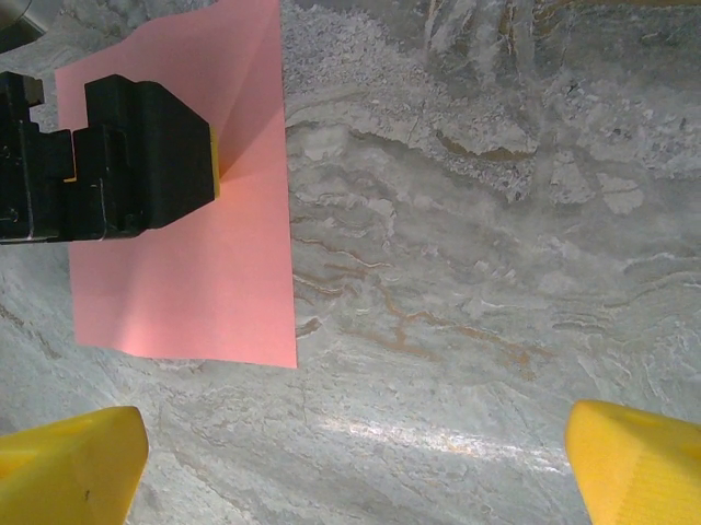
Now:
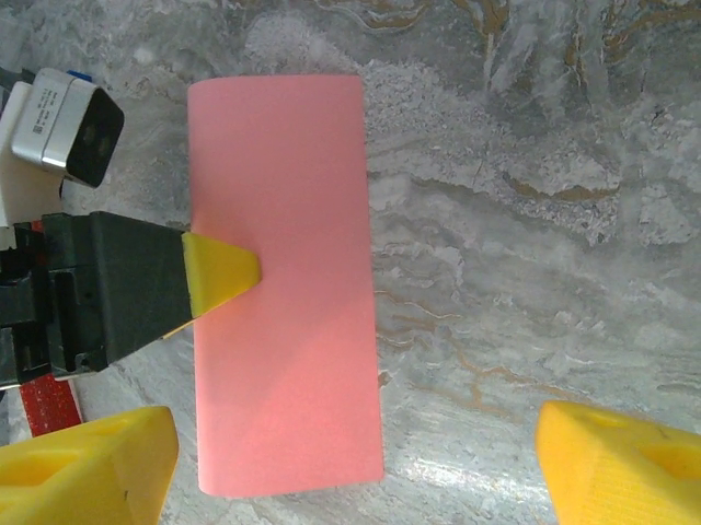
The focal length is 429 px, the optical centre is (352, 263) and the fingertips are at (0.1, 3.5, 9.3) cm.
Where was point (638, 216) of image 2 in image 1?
[549, 177]
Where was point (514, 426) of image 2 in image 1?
[433, 364]
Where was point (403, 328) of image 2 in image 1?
[335, 276]
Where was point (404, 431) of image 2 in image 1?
[332, 373]
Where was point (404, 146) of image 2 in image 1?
[344, 97]
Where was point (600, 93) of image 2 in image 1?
[527, 63]
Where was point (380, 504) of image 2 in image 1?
[306, 442]
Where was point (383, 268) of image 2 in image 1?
[317, 218]
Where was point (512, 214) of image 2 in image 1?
[442, 171]
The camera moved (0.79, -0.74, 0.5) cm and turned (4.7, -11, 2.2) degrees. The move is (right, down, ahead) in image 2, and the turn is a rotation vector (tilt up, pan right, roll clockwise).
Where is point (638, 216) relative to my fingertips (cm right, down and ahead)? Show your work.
Same point in image 1: (549, 177)
Lens distortion: small
Without the rotation = (549, 177) rotated by (-4.7, 11, -2.2) degrees = (653, 195)
Disparity in y = 195 - 216 = -21 px
Pixels from centre = 195 - 263 = -68 px
Depth = (focal length * move down - pixels from centre * move ahead) / disparity = (429 * (-0.74) - (-68) * 0.5) / (-21) = (-317.46 - (-34)) / (-21) = -283.46 / (-21) = 13.5 cm
Right of the camera = (x - centre x) * depth / focal length = (638 - 352) * 13.5 / 429 = 9.0 cm
Down from the camera = (y - centre y) * depth / focal length = (216 - 263) * 13.5 / 429 = -1.5 cm
Offset = (right, down, depth) - fingertips = (9.0, -1.5, 13.5) - (0.1, 3.5, 9.3) = (8.9, -5.0, 4.2) cm
Between the fingers? no
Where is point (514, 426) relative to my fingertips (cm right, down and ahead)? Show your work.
Same point in image 1: (433, 364)
Lens distortion: small
Without the rotation = (433, 364) rotated by (-4.7, 11, -2.2) degrees = (531, 404)
Disparity in y = 404 - 426 = -22 px
Pixels from centre = 404 - 263 = 141 px
Depth = (focal length * move down - pixels from centre * move ahead) / disparity = (429 * (-0.74) - 141 * 0.5) / (-22) = (-317.46 - 70.5) / (-22) = -387.96 / (-22) = 17.6 cm
Right of the camera = (x - centre x) * depth / focal length = (514 - 352) * 17.6 / 429 = 6.6 cm
Down from the camera = (y - centre y) * depth / focal length = (426 - 263) * 17.6 / 429 = 6.7 cm
Offset = (right, down, depth) - fingertips = (6.6, 6.7, 17.6) - (0.1, 3.5, 9.3) = (6.5, 3.2, 8.3) cm
Between the fingers? no
